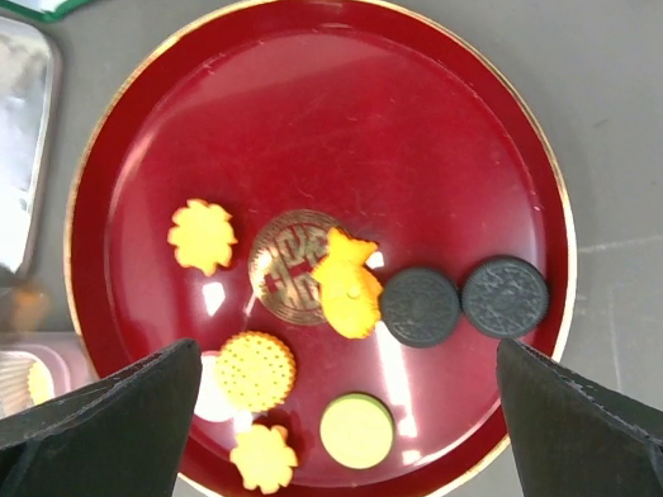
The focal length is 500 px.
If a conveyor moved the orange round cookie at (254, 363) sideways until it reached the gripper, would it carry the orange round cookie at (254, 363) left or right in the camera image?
right

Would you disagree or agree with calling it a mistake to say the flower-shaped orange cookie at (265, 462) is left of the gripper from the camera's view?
disagree

